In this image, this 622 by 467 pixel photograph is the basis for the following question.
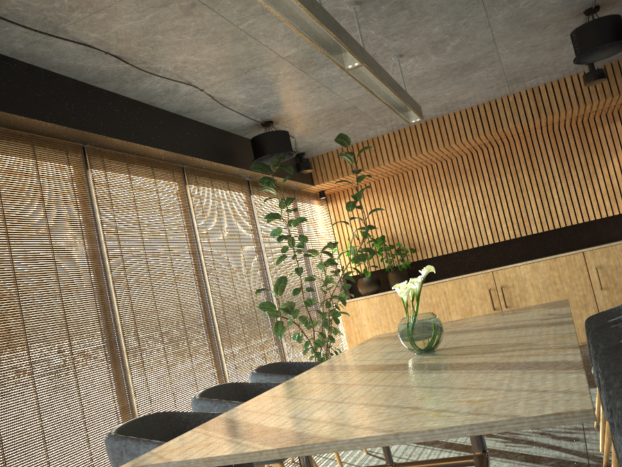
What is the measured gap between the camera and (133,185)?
557 centimetres

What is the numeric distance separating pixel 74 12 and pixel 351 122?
14.7ft

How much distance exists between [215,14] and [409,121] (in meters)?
2.38

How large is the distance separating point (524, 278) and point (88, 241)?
20.1ft

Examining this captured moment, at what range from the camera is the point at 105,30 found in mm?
4187

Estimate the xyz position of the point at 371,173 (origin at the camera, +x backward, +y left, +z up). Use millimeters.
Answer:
(-9350, -913, 902)

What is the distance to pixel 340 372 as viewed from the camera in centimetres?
388

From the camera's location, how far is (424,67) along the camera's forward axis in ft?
21.1

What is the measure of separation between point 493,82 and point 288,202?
9.51 feet

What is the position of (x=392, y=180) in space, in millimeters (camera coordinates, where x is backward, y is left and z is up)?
(-10010, -1326, 853)

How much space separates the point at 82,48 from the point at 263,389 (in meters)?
2.82

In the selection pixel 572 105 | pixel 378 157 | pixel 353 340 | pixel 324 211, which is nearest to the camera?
pixel 572 105

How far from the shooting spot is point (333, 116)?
24.4 ft

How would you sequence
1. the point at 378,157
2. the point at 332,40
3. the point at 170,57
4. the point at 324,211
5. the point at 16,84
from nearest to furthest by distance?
the point at 332,40 → the point at 16,84 → the point at 170,57 → the point at 378,157 → the point at 324,211

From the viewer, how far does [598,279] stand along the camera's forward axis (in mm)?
8238

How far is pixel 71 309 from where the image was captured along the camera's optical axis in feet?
14.8

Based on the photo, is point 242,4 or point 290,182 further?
point 290,182

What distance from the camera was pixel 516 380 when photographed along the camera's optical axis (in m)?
2.48

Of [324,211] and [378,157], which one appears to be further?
[324,211]

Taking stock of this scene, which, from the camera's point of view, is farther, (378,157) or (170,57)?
(378,157)

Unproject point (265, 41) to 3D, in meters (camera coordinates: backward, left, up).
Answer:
(-4.93, 0.37, 1.53)

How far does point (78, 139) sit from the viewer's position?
4.91m

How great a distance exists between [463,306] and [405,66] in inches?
160
